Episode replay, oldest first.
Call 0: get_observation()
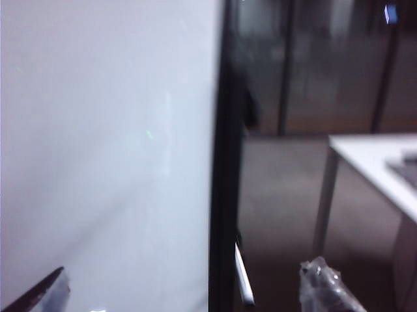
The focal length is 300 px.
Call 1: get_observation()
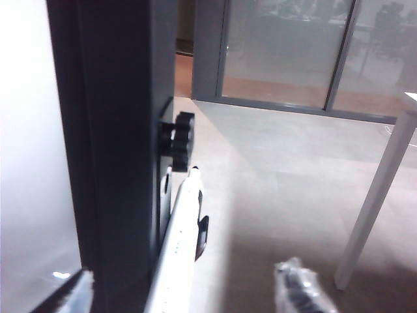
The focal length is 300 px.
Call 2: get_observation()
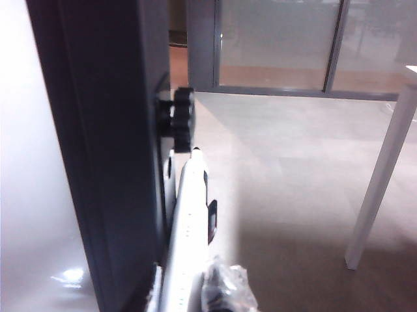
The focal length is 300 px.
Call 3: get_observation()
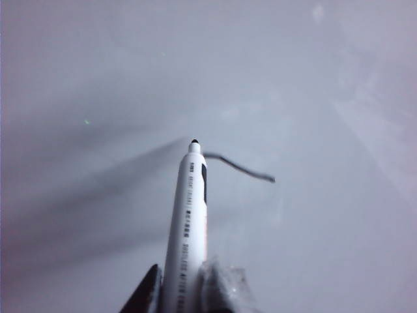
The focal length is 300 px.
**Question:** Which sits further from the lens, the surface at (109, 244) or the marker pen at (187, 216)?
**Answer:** The surface at (109, 244).

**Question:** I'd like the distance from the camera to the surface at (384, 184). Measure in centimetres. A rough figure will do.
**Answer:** 20 cm.

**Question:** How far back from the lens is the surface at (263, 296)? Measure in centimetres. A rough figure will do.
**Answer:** 26 cm.

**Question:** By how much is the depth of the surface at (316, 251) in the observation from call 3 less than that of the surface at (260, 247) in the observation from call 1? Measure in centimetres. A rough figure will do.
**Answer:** 110 cm.

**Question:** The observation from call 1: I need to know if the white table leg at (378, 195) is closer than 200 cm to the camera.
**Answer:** Yep.

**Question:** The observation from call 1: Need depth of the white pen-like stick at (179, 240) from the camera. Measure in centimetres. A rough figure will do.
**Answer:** 13 cm.

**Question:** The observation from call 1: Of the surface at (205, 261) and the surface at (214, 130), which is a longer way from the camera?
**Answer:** The surface at (214, 130).

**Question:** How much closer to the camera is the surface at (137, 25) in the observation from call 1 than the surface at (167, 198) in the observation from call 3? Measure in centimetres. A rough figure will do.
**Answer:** 15 cm.

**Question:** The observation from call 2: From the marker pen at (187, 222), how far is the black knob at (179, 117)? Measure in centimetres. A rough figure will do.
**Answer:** 4 cm.

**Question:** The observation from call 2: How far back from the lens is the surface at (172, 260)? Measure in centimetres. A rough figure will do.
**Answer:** 11 cm.

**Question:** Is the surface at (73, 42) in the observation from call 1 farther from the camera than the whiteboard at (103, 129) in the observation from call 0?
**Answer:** Nope.

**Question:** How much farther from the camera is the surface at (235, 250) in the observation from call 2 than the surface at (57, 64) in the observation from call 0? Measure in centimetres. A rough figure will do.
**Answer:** 92 cm.

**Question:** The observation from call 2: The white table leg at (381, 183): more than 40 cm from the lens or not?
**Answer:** Yep.

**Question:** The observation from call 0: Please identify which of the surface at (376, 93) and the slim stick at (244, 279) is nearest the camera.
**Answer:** The slim stick at (244, 279).

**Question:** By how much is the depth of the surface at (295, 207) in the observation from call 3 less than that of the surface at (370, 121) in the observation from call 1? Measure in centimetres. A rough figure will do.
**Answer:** 257 cm.

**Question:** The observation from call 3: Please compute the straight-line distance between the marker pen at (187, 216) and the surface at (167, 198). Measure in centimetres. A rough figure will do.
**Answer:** 12 cm.

